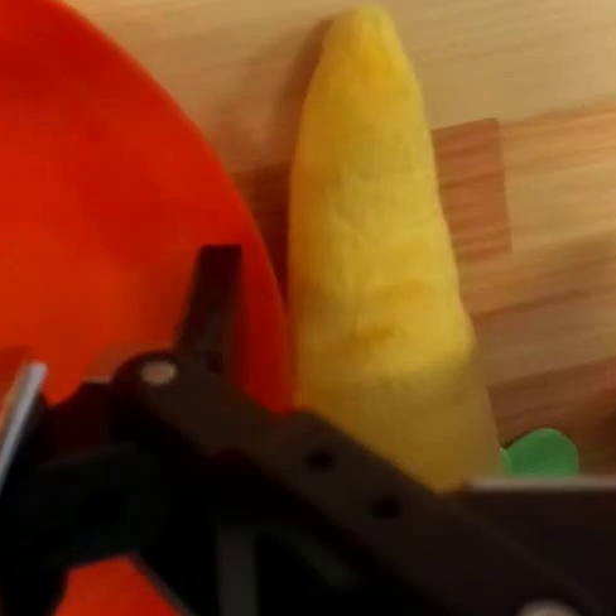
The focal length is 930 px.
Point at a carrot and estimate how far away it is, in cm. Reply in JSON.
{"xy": [374, 248], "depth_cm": 17.1}
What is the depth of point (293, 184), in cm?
18.3
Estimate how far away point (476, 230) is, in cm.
20.2
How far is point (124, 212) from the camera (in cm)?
18.8
